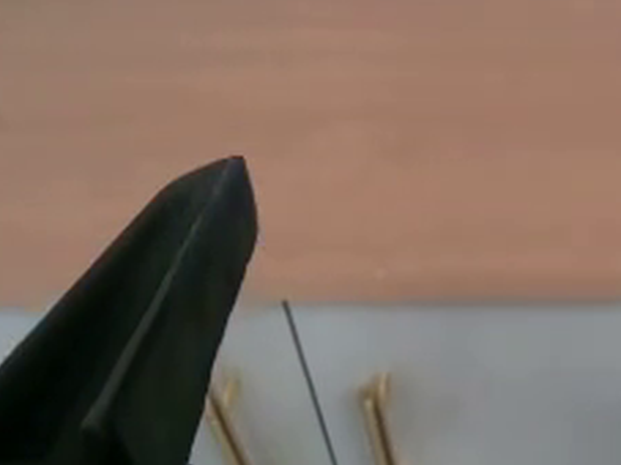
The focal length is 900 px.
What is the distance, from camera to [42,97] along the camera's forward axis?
55.2cm

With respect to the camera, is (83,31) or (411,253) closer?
(411,253)

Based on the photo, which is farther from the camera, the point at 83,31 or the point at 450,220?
the point at 83,31

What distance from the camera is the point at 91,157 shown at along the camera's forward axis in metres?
0.50

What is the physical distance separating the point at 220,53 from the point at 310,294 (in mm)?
208

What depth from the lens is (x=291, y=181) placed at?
45.9 cm

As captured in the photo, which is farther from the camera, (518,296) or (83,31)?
(83,31)

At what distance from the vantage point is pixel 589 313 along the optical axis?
390 millimetres

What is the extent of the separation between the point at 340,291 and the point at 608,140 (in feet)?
0.53

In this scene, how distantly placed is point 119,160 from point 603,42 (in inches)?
10.96

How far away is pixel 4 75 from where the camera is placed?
1.888 feet

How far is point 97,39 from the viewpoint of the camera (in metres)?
0.59

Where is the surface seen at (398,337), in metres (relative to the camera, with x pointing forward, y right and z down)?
(0.427, 0.043, 0.050)

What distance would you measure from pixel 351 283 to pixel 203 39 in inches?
9.18

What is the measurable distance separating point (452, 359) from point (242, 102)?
190 mm

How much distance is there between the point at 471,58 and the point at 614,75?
8.4cm

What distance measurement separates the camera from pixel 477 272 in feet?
1.29

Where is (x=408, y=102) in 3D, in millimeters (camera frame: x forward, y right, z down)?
(494, 55, -72)

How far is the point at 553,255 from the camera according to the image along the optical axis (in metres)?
0.39

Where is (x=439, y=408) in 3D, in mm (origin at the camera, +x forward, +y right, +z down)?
(475, 69, 94)

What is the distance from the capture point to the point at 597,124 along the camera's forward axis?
1.489 ft
